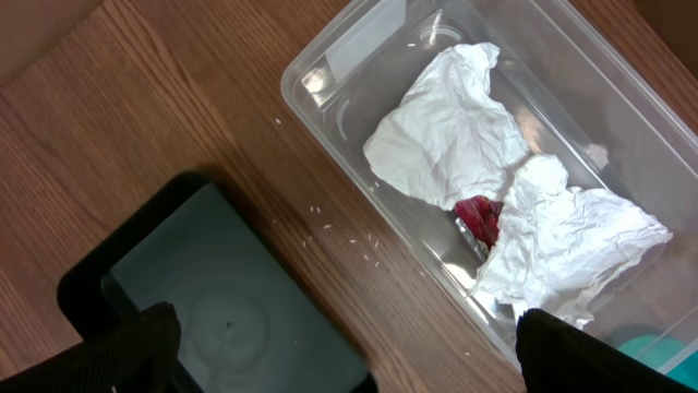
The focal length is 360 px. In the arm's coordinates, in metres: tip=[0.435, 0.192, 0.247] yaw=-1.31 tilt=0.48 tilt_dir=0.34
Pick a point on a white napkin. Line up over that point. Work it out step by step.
White napkin: pixel (447, 151)
Going straight down, the gripper lands at: (359, 239)
Error right in the image ~ 0.075 m
Error up in the image ~ 0.080 m
Image right, in the arm's axes = (cos(yaw), sin(yaw)) = (cos(-1.31), sin(-1.31)) = (0.258, -0.966)
Image up, in the arm's axes = (-sin(yaw), cos(yaw)) = (0.966, 0.258)
Move = error right * image right + error up * image up = 0.075 * (0.258, -0.966) + 0.080 * (0.966, 0.258) = (0.097, -0.052) m
Goal = tip + move = (0.435, 0.192) + (0.097, -0.052) = (0.532, 0.140) m
Distance to move = sqrt(0.097**2 + (-0.052)**2) = 0.110 m
Already lined up (within 0.02 m)? 0.110 >= 0.02, so no
